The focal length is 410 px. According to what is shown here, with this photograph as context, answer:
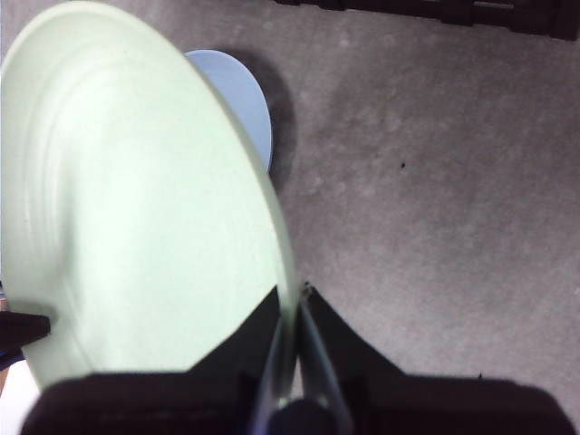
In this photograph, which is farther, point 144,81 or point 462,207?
point 462,207

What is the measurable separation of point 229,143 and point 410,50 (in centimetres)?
26.1

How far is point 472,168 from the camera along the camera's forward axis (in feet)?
0.991

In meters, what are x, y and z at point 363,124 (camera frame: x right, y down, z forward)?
(0.056, -0.078, 0.346)

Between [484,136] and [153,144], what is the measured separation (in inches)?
9.40

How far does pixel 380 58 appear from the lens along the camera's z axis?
341mm

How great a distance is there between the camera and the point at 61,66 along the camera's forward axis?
0.170m

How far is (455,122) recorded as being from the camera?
310 mm

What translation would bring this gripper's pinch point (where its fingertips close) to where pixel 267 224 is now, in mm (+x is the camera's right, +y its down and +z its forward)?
(-8, -24, -22)

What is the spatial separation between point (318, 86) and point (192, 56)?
0.142 meters

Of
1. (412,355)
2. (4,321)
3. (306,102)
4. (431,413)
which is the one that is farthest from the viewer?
(306,102)

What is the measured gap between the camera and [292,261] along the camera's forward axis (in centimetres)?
11.8

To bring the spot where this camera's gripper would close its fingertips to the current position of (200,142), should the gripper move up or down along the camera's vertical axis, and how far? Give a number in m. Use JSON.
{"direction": "up", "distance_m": 0.052}

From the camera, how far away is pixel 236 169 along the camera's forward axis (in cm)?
14.2

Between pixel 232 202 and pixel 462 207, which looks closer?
pixel 232 202

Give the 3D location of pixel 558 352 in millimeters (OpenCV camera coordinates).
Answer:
(174, 90, 272)

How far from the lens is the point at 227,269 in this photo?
155 mm

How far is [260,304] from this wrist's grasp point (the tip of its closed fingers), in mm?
22

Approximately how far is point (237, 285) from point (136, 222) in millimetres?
60

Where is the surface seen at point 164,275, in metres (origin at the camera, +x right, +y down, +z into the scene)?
(-0.057, 0.025, 0.176)

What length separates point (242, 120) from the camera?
0.408 meters

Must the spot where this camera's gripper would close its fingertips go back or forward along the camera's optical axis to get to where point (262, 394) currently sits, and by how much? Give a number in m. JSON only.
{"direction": "back", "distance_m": 0.053}

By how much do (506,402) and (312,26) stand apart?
37.7cm

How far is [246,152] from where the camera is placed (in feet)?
0.367

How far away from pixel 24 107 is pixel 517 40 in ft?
1.016

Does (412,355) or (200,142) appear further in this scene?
(412,355)

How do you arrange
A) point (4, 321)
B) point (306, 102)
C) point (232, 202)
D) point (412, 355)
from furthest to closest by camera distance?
1. point (306, 102)
2. point (412, 355)
3. point (4, 321)
4. point (232, 202)
